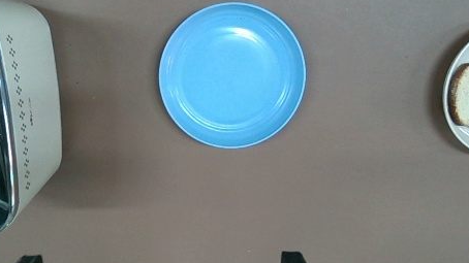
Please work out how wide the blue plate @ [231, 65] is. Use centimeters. about 19.8 centimeters
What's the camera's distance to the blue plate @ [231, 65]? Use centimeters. about 55.4 centimeters
